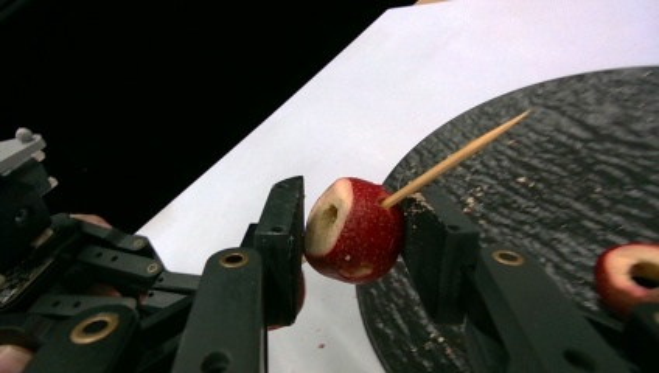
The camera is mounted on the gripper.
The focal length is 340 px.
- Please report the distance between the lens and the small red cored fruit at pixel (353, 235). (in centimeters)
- 8.6 cm
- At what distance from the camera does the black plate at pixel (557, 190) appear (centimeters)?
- 17.3 cm
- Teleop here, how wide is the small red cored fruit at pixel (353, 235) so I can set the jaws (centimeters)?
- 2.8 cm
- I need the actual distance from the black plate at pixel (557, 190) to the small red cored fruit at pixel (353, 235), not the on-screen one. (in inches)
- 5.6 in
